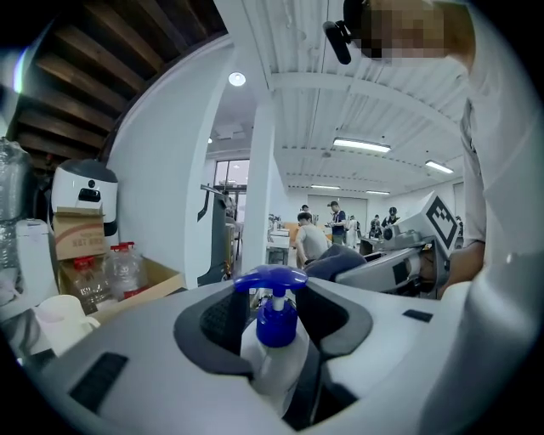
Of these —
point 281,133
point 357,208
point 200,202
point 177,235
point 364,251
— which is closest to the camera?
point 177,235

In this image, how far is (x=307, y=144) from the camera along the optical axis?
9.005 ft

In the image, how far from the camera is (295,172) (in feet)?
13.708

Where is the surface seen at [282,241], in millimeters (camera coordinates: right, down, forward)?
(169, 404, 2040)

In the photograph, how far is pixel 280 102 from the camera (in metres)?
1.600

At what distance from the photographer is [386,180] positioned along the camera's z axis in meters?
3.726

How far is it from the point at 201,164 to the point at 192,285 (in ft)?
2.255

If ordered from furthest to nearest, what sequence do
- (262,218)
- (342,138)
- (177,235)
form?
(342,138), (262,218), (177,235)

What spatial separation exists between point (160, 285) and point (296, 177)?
4248 millimetres

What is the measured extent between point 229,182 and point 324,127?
3.459 metres

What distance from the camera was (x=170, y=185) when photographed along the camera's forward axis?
603 millimetres

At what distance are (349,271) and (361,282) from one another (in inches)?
0.62

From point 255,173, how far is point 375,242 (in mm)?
3075

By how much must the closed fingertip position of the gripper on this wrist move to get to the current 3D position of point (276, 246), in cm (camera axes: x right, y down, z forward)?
(5.7, 38.1, 170.7)

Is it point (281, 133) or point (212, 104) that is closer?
point (212, 104)

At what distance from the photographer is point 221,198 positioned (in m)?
1.280

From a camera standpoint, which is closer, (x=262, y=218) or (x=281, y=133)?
(x=262, y=218)

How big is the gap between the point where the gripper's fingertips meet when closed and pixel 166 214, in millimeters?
777

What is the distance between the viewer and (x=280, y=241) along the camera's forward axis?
6.710 feet

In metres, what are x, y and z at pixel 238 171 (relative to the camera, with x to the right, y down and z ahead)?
(-1.210, -1.638, 4.395)

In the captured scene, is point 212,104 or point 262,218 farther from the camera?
point 262,218

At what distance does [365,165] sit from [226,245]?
407.0 centimetres

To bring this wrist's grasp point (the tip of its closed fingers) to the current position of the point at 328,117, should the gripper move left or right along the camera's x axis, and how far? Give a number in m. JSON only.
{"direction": "right", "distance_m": 0.968}

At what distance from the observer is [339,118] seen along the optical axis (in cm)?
175.7

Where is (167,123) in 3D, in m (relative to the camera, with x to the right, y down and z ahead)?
(-0.759, -0.674, 0.649)

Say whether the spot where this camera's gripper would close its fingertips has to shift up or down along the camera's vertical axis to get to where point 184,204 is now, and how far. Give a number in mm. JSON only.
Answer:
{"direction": "up", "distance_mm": 117}

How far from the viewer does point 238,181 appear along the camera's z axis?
172.80 inches
